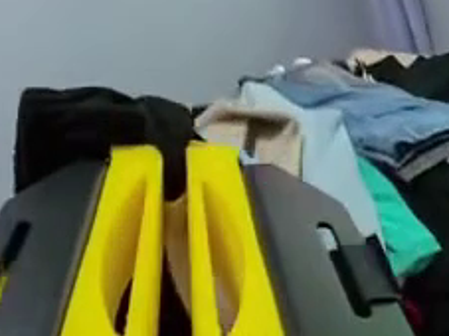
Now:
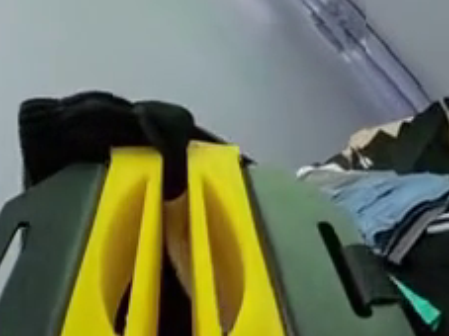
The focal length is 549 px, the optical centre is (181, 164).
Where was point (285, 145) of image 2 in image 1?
[288, 33]
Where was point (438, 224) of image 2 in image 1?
out of view
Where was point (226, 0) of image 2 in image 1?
out of view
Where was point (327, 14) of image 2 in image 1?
out of view
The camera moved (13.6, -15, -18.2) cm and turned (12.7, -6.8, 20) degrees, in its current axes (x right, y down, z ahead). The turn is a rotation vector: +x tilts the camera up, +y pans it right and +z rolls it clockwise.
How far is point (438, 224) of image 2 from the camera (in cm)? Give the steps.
In image 1: out of view, so can't triangulate
Depth: about 120.0 cm
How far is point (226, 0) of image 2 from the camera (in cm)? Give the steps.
In image 1: out of view, so can't triangulate
Depth: about 320.9 cm
